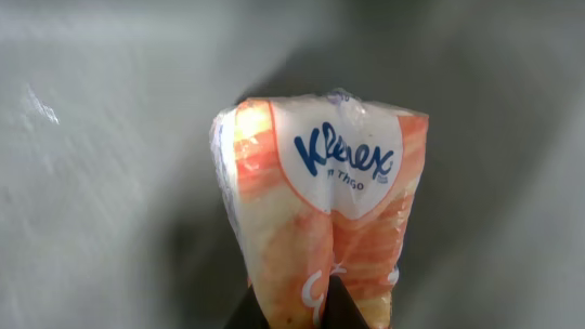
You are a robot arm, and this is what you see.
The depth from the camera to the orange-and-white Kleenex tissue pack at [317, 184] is 7.2 cm.
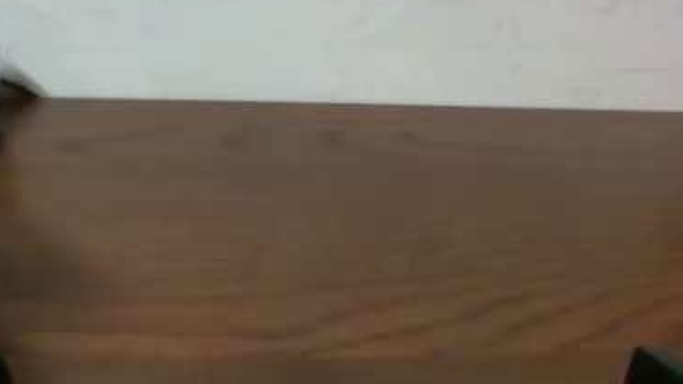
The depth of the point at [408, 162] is 50.1 cm.
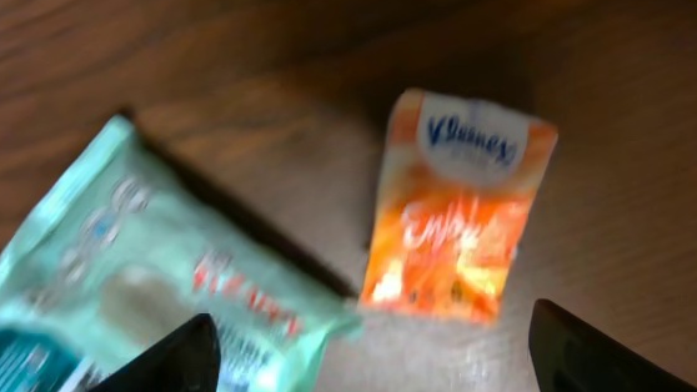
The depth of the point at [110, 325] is 14.1 cm.
